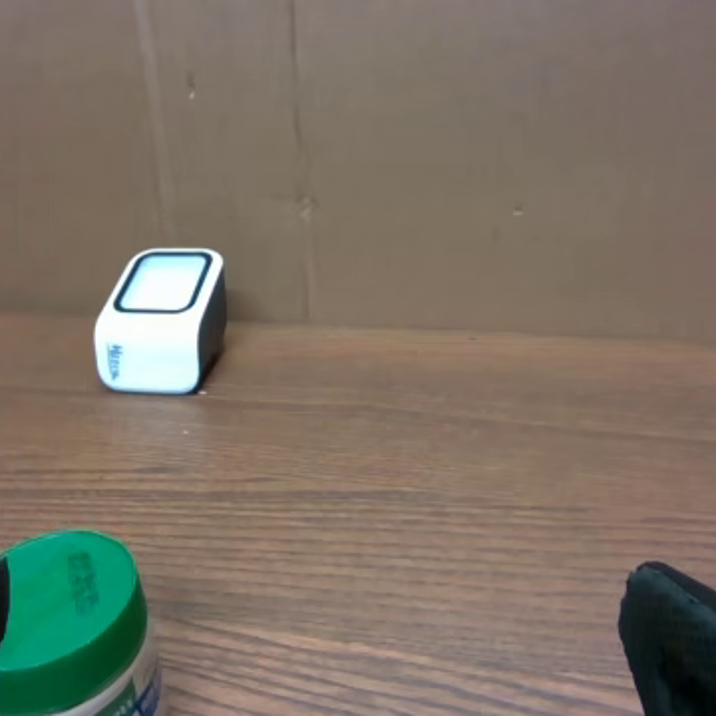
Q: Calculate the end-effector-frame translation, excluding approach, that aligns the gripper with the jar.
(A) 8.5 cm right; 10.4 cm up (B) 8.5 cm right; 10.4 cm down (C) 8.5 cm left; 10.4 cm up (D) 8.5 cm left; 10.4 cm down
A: D
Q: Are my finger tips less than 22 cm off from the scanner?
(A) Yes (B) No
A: B
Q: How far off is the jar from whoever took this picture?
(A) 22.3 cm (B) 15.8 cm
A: A
